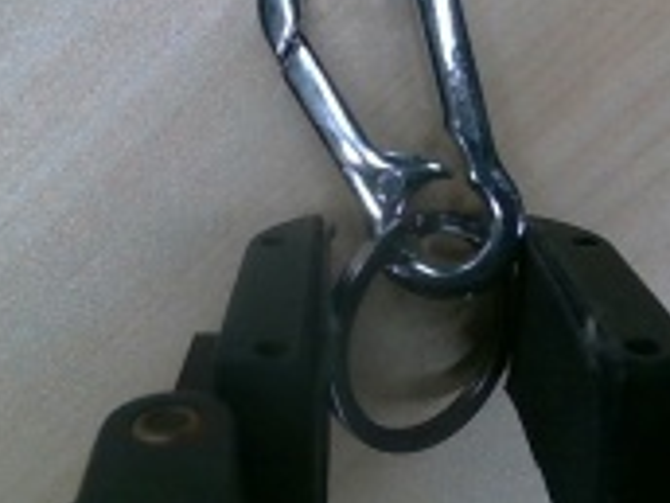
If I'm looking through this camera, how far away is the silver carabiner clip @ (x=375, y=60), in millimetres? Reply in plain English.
Looks like 108 mm.
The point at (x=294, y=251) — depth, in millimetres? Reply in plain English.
84 mm or so.
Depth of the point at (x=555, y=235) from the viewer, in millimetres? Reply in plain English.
Depth: 87 mm.
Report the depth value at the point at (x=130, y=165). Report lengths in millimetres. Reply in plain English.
109 mm.
